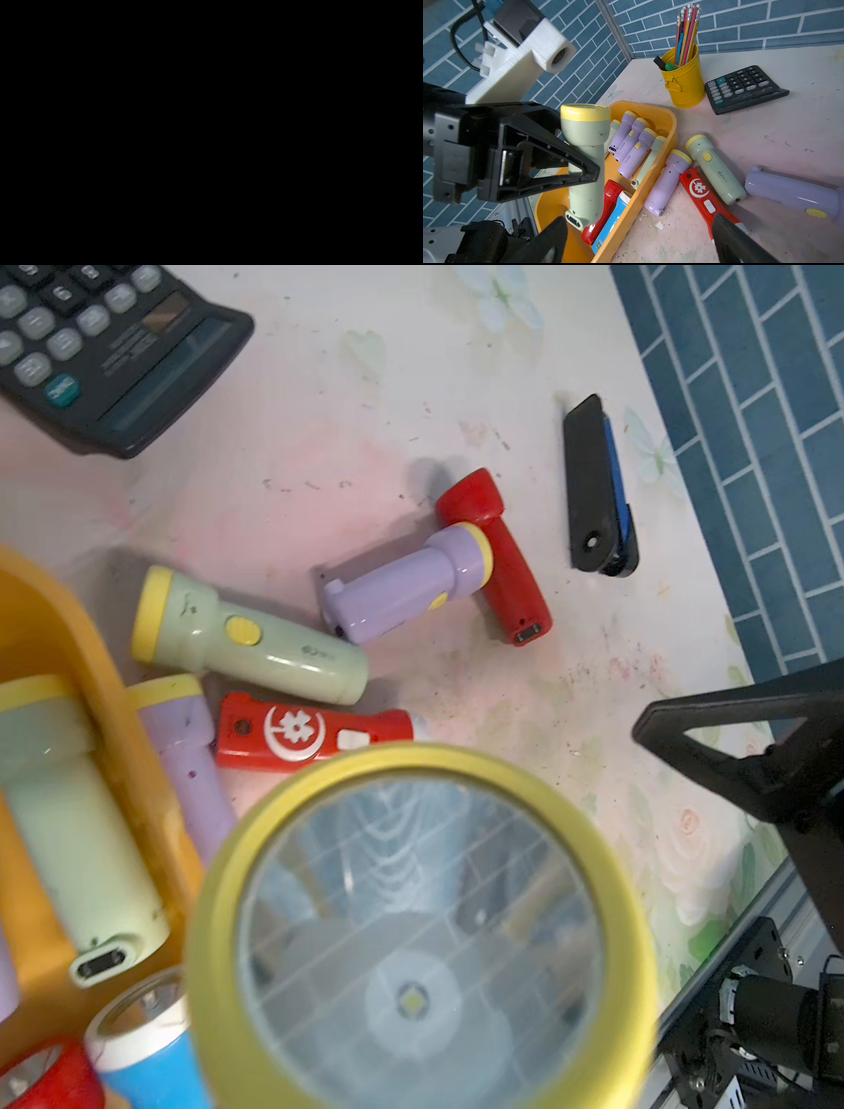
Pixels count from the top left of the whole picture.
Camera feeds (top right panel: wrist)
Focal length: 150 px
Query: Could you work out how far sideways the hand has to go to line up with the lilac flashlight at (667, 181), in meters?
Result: 0.060 meters right
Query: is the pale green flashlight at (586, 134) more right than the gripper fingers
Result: no
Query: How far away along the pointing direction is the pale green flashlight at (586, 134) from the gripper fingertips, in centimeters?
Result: 5.0 centimeters
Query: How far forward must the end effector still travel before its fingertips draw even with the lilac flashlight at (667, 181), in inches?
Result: 6.0 inches
